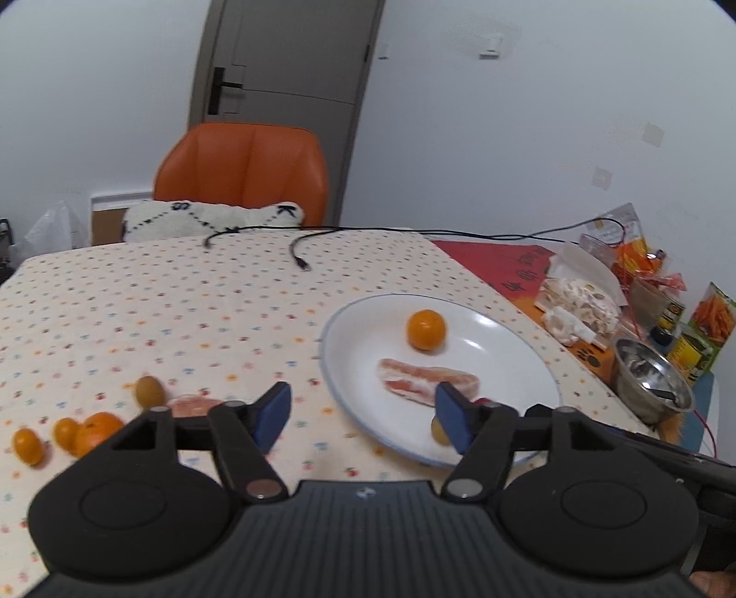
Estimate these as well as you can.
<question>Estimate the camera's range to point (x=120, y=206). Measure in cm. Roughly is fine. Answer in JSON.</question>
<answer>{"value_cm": 121}</answer>
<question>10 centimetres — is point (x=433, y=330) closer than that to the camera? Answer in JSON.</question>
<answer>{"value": false}</answer>
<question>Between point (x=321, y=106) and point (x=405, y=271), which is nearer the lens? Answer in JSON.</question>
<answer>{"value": "point (x=405, y=271)"}</answer>
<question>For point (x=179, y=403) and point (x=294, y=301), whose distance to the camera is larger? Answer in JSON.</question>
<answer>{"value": "point (x=294, y=301)"}</answer>
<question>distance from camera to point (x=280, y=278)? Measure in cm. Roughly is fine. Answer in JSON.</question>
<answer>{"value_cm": 41}</answer>
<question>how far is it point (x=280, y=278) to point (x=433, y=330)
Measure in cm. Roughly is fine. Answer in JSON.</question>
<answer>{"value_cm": 20}</answer>
